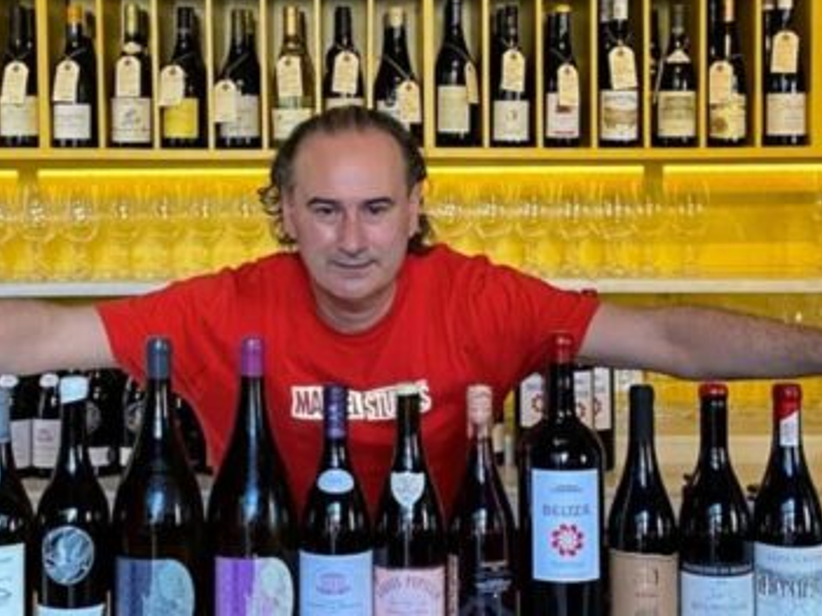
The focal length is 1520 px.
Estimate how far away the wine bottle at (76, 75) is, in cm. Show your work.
Opposite edges: (74, 3), (74, 147)
Physical size ≈ 25.4 cm
Size in pixels = 147 - 3 = 144 px
Depth = focal length * physical size / size in pixels = 1520 * 25.4 / 144 = 268.1 cm
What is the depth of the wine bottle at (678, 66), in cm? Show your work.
Opposite edges: (675, 3), (675, 147)
Physical size ≈ 24.9 cm
Size in pixels = 147 - 3 = 144 px
Depth = focal length * physical size / size in pixels = 1520 * 24.9 / 144 = 262.8 cm
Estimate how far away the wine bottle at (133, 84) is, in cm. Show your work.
Opposite edges: (132, 2), (131, 148)
Physical size ≈ 25.4 cm
Size in pixels = sqrt((132 - 131)^2 + (148 - 2)^2) = 146 px
Depth = focal length * physical size / size in pixels = 1520 * 25.4 / 146 = 264.4 cm
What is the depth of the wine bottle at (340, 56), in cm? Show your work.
Opposite edges: (343, 3), (343, 106)
Physical size ≈ 17.9 cm
Size in pixels = 106 - 3 = 103 px
Depth = focal length * physical size / size in pixels = 1520 * 17.9 / 103 = 264.2 cm
